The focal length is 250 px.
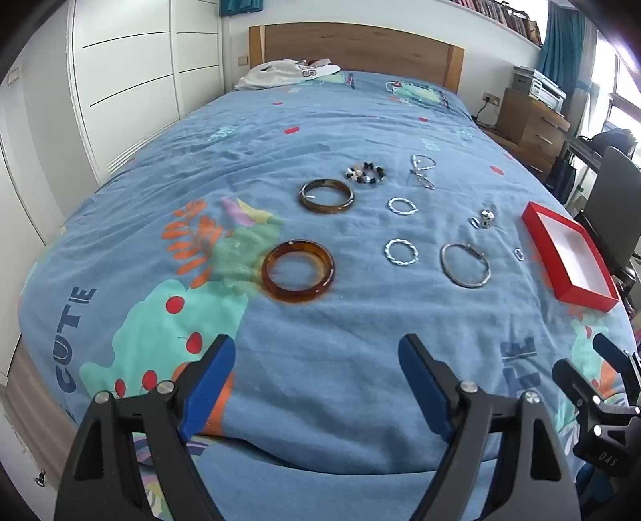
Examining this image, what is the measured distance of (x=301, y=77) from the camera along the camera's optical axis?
3.534 ft

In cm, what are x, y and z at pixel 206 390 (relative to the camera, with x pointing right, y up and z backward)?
(-4.1, -4.5, -7.7)

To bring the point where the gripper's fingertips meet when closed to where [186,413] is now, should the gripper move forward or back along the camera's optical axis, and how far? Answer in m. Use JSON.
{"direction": "back", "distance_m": 0.070}

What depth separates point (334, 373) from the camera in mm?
186

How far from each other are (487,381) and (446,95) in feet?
5.216

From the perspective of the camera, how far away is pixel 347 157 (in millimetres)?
410

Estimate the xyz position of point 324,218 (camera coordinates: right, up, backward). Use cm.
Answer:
(0.9, 6.4, -30.5)

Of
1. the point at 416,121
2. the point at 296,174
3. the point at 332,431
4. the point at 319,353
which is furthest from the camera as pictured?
the point at 416,121

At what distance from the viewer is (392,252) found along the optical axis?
276 millimetres

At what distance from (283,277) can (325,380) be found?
11.3 centimetres

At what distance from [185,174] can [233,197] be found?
0.162 metres

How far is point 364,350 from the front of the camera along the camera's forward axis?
0.199 meters

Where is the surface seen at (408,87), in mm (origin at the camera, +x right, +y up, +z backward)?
(529, 1051, -1062)

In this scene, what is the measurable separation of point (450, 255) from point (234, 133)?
21.27 inches

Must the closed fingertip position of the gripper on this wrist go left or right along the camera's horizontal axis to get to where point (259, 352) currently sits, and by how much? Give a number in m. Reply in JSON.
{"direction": "left", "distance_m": 0.048}

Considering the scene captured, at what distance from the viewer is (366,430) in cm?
15.7

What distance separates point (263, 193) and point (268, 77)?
4.196 feet

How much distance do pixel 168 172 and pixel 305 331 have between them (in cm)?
43.8

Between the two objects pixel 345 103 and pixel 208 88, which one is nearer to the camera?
pixel 345 103

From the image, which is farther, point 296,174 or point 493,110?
point 493,110

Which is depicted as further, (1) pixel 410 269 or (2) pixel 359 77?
(2) pixel 359 77

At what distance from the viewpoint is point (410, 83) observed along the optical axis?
108.1 centimetres

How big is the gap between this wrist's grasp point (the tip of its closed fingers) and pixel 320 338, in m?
0.080

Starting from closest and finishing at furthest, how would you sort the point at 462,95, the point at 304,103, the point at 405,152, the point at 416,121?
1. the point at 405,152
2. the point at 416,121
3. the point at 304,103
4. the point at 462,95

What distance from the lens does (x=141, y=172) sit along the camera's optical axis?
1.439 feet

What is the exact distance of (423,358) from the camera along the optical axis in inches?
3.50

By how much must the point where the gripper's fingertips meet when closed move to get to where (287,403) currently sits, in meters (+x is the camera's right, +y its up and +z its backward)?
(-0.023, -0.068, -0.039)
